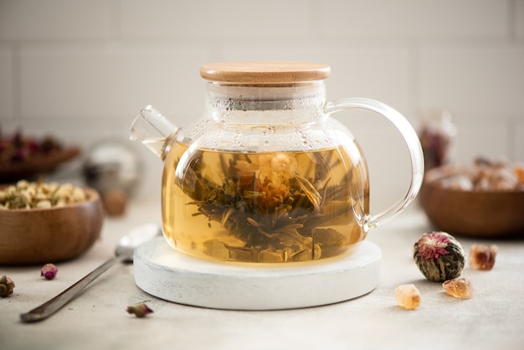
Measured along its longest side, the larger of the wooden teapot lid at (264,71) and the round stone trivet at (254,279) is the round stone trivet.
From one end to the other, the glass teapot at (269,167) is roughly 0.194 meters.
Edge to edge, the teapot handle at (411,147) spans 0.063 meters.
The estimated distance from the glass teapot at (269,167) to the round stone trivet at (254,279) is 0.073 meters.
